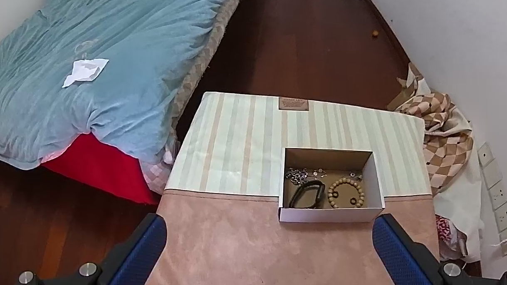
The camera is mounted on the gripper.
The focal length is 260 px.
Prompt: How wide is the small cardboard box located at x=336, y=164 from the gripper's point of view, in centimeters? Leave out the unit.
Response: 13.7

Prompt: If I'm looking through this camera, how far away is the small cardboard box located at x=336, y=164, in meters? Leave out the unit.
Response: 0.501

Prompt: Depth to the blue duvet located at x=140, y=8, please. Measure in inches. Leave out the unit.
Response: 30.2

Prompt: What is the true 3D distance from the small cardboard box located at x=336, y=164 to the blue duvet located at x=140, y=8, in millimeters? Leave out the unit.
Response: 855

